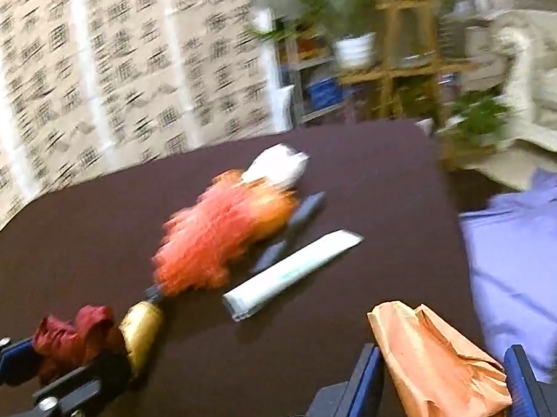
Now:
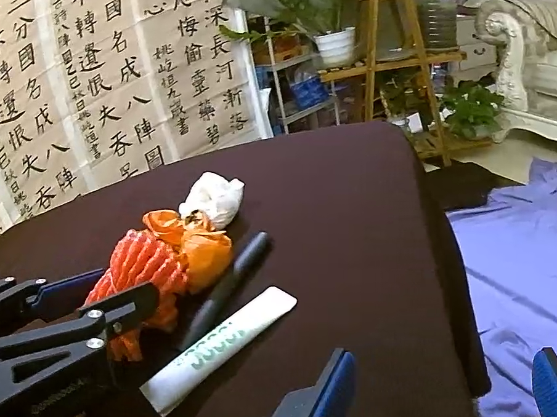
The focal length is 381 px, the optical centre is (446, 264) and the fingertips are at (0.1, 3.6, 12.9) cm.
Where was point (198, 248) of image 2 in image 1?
[267, 203]
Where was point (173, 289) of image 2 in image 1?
[245, 233]
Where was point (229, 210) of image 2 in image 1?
[294, 176]
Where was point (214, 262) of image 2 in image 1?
[279, 215]
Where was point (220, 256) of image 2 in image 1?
[284, 211]
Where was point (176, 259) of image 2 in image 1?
[249, 210]
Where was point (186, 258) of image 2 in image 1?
[257, 210]
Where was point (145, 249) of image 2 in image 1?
[226, 199]
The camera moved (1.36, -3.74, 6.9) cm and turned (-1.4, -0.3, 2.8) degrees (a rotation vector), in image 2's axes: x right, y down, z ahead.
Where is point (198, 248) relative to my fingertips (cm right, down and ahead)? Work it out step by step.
Same point in image 1: (267, 203)
Lens distortion: too large to triangulate
Estimated depth ≈ 17.6 cm
Right of the camera ≈ -13.6 cm
Down from the camera ≈ -0.9 cm
From the fingertips = (right, down, depth) - fingertips = (-13.6, -0.9, 17.6) - (0.1, 3.6, 12.9) = (-13.7, -4.5, 4.7) cm
Is that point where the fingertips would close? no
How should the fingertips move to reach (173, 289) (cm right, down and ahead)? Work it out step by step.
Same point in image 1: (245, 233)
Lens distortion: too large to triangulate
Estimated depth ≈ 16.2 cm
Right of the camera ≈ -14.3 cm
Down from the camera ≈ 1.3 cm
From the fingertips = (right, down, depth) - fingertips = (-14.3, 1.3, 16.2) - (0.1, 3.6, 12.9) = (-14.4, -2.3, 3.3) cm
Is that point where the fingertips would close? no
